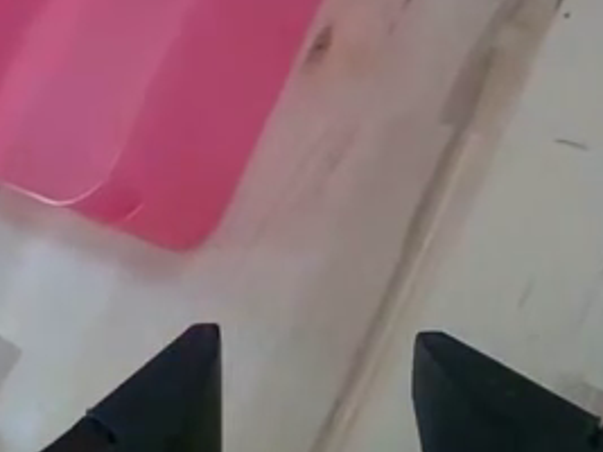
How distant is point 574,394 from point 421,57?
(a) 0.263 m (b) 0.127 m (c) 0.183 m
b
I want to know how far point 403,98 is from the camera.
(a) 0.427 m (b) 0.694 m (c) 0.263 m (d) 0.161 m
c
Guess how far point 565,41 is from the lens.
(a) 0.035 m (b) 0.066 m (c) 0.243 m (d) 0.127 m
c
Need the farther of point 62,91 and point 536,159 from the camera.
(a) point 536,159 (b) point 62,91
b
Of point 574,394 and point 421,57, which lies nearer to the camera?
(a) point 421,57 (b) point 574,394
b
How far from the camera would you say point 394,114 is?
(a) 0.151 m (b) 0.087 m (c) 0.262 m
c
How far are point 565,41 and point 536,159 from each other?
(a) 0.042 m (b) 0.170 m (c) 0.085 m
a
